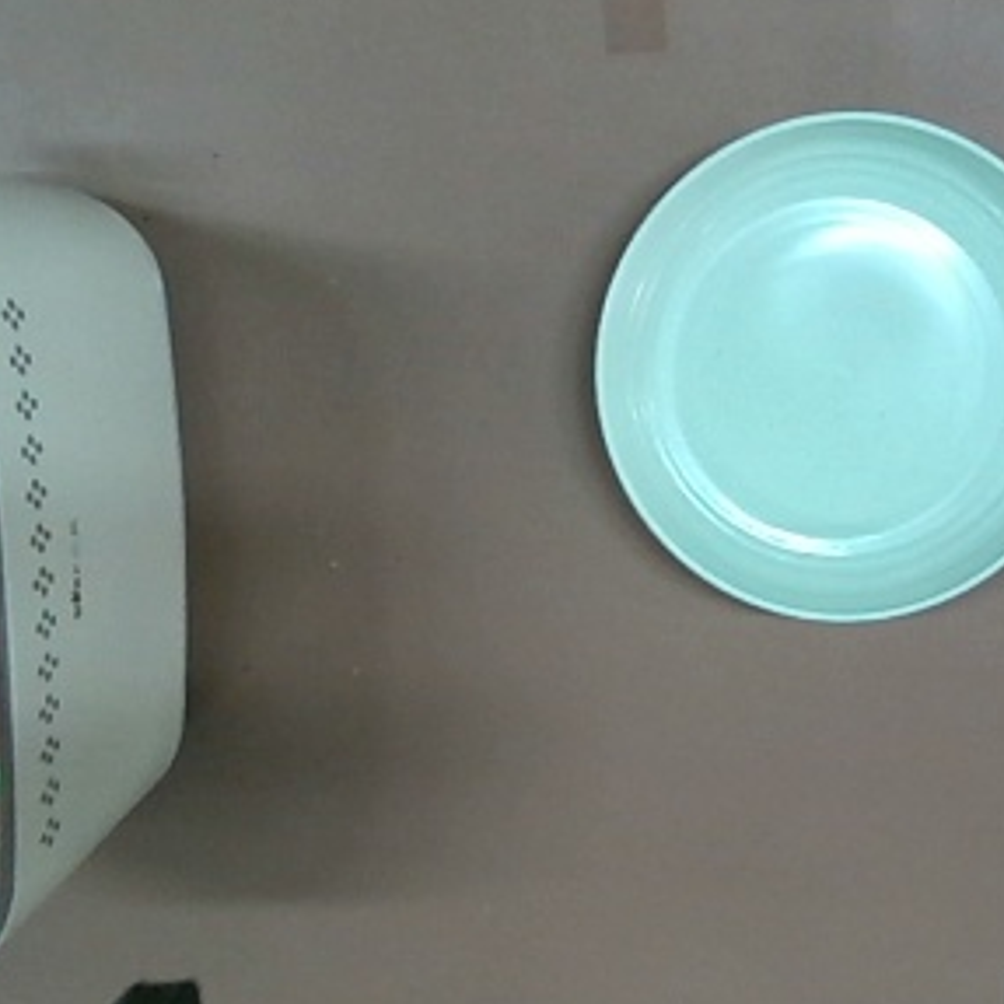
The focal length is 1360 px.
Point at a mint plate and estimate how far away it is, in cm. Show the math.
Position in the image: (855, 365)
Edges: (846, 113), (846, 624)
Size in pixels = 624 − 113 = 511 px
Actual size ≈ 20.1 cm
Distance from the camera = focal length × actual size ÷ size in pixels = 1360 × 20.1 ÷ 511 = 53.5 cm
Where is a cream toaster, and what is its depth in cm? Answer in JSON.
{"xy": [64, 519], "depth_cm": 41.9}
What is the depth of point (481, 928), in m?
0.582
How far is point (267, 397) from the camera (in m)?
0.543
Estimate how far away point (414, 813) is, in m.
0.572
